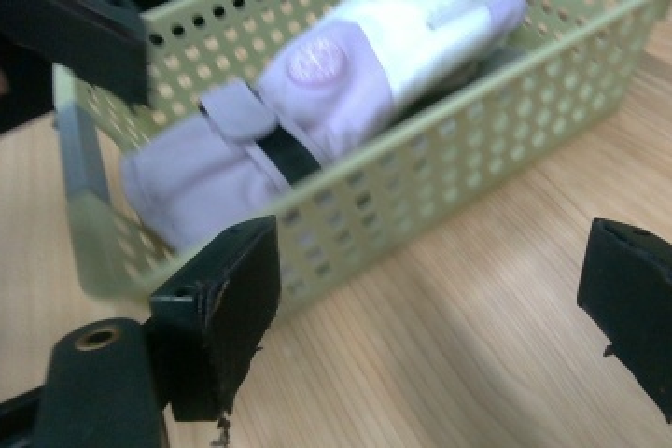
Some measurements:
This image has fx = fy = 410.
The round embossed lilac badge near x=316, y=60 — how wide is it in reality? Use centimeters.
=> Around 2.9 centimeters
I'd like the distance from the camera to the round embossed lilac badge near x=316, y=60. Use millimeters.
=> Around 205 millimeters
